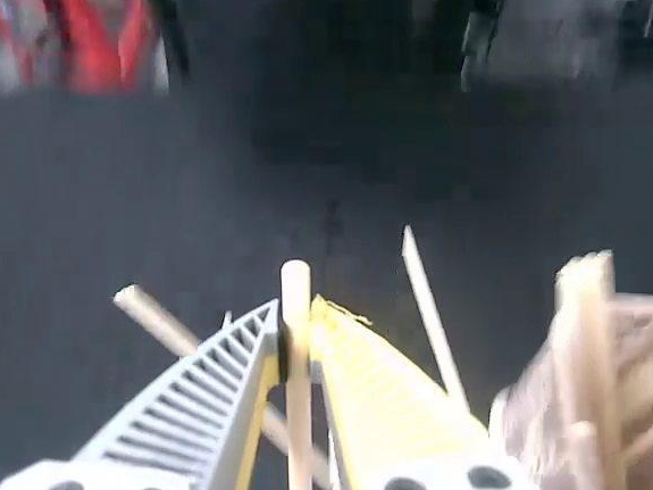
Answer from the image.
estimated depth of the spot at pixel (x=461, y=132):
455 millimetres
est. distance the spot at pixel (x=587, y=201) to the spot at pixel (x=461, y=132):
116 millimetres
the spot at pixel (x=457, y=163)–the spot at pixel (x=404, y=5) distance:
214 millimetres
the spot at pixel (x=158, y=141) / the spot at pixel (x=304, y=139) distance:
143 millimetres
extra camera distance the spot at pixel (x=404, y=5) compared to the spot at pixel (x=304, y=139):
74 millimetres
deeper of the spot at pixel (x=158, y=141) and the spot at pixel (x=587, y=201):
The spot at pixel (x=158, y=141)
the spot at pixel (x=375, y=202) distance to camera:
431 millimetres
